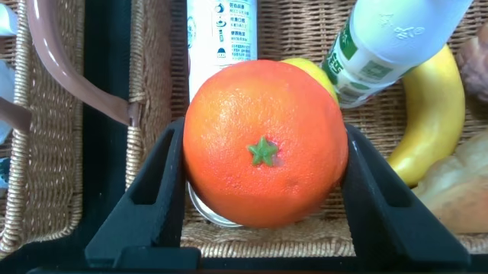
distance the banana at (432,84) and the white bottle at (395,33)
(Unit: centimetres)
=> 10.6cm
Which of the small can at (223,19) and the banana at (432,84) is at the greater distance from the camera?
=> The banana
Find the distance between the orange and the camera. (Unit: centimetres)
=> 9.0cm
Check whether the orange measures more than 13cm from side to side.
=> No
